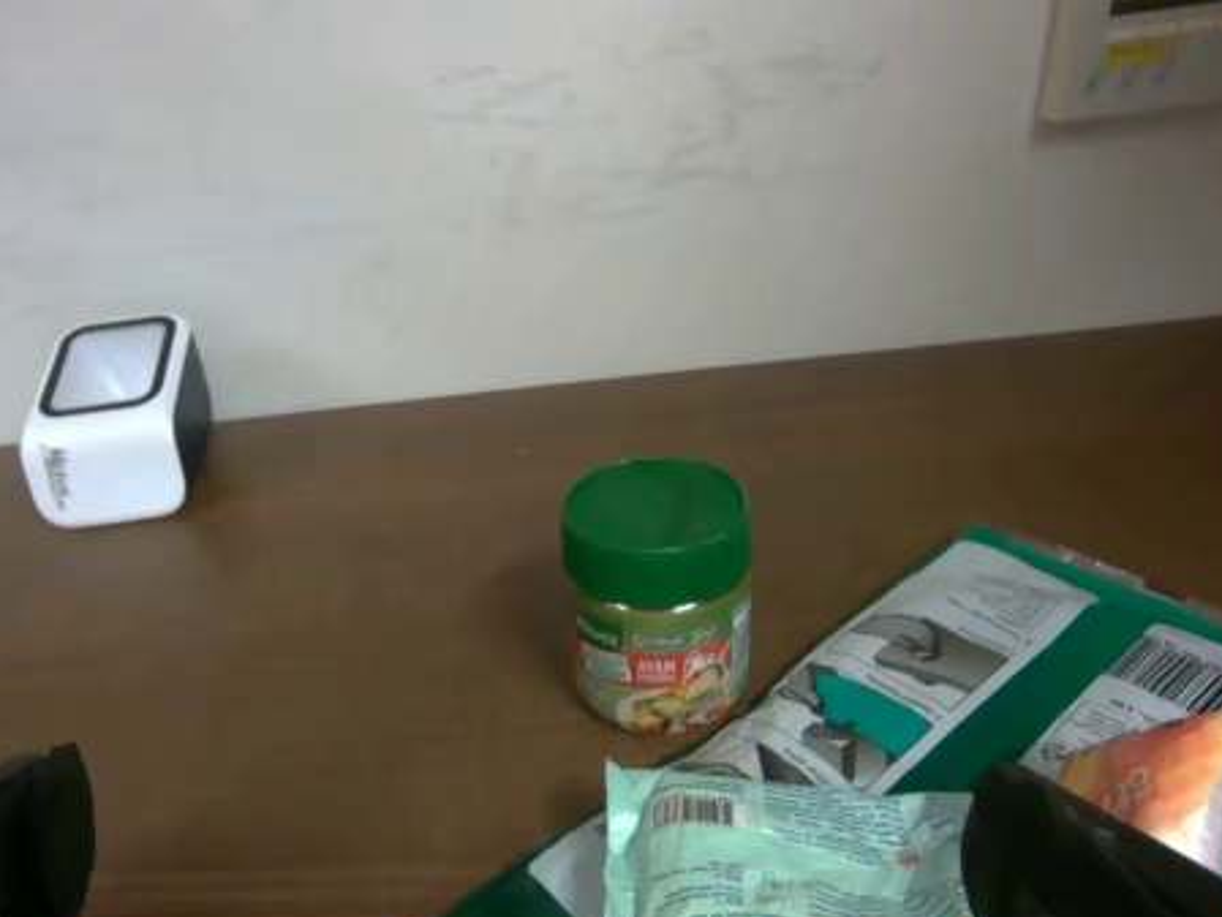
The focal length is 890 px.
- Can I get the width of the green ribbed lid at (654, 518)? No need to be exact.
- 6 cm
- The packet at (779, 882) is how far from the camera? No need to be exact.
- 22 cm
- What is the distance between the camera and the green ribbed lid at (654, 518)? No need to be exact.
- 30 cm
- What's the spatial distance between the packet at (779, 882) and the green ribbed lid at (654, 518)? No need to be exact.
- 12 cm
